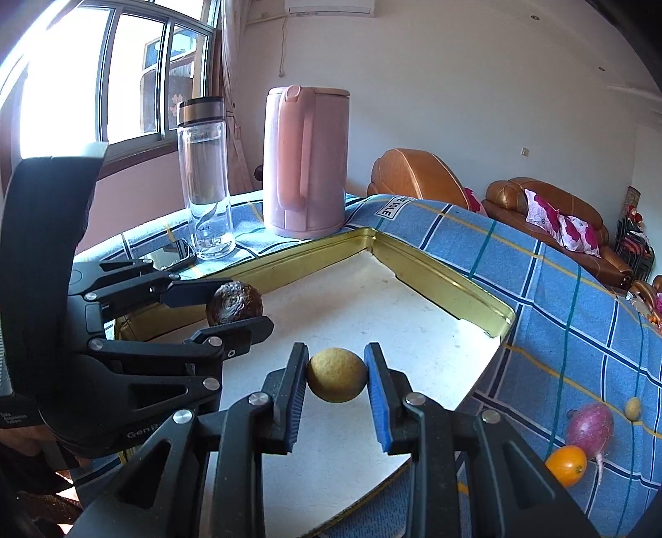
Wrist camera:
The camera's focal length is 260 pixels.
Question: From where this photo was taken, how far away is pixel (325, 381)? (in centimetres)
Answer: 10.0cm

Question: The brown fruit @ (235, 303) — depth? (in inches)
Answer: 6.0in

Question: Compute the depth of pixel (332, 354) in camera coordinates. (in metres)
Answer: 0.107m

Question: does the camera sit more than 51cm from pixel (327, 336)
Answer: no

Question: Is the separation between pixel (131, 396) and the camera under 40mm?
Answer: no

